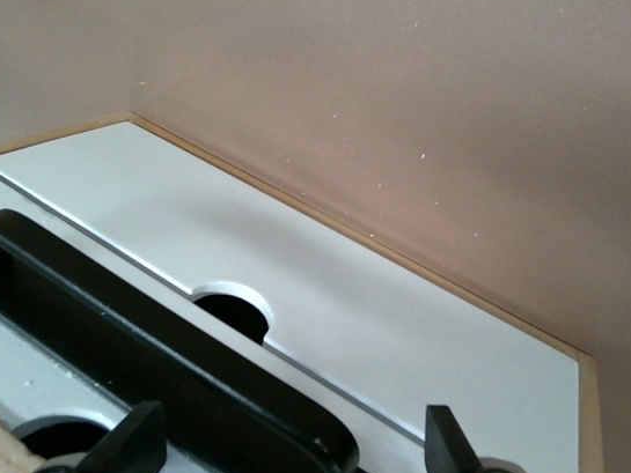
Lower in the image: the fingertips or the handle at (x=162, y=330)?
the fingertips
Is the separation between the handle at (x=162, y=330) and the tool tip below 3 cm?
no
